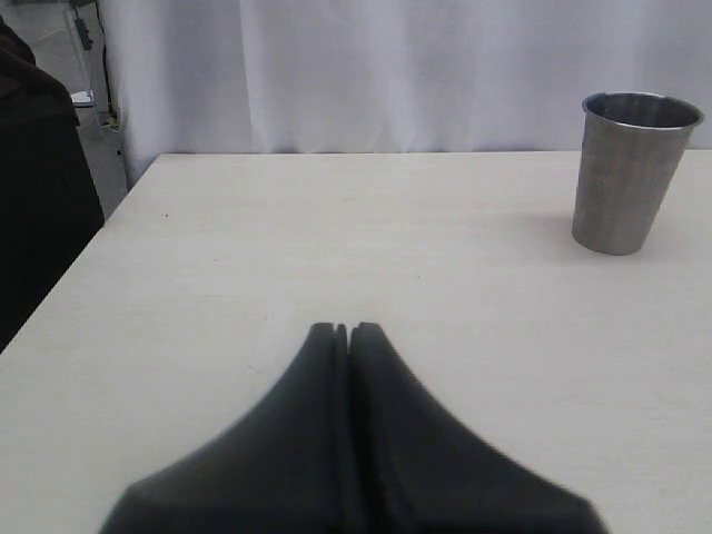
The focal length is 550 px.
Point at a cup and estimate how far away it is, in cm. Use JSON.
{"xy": [636, 132], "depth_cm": 41.2}
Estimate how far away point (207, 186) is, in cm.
60.7
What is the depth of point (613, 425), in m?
0.331
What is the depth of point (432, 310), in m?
0.422
